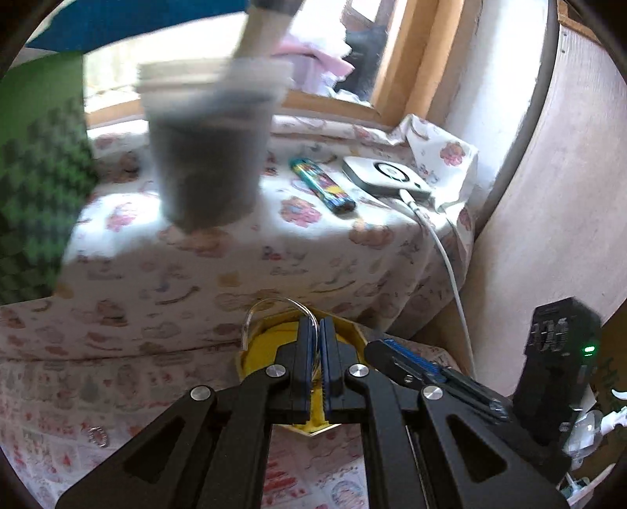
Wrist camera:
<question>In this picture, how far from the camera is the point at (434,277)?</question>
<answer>Roughly 12.3 inches.</answer>
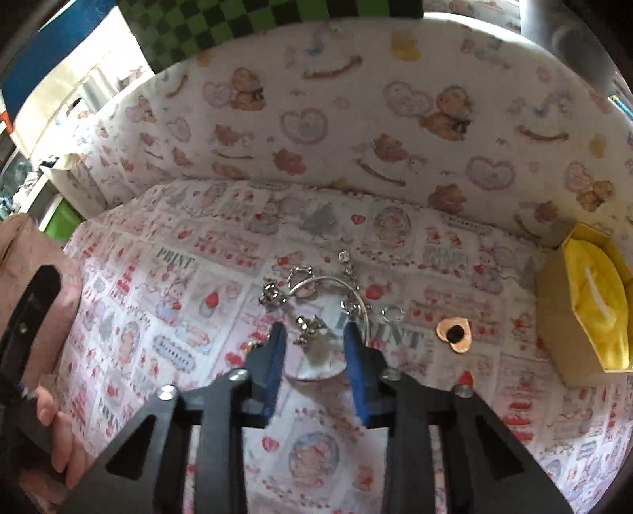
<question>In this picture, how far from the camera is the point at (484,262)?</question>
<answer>Roughly 5.5 inches.</answer>
